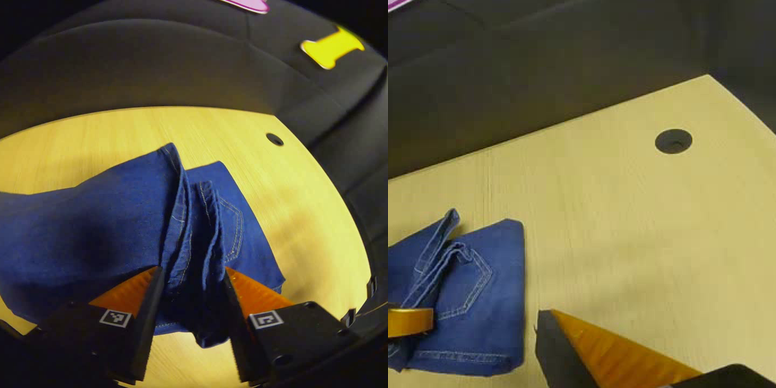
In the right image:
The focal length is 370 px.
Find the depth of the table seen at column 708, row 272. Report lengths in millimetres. about 359 mm
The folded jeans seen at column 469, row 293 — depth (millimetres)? about 372 mm
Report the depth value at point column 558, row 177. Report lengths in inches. about 20.6 in
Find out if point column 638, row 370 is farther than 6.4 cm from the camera yes
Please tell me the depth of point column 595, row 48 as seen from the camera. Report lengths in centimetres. about 50.9 cm
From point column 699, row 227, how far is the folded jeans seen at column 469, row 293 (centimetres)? about 26.7 cm
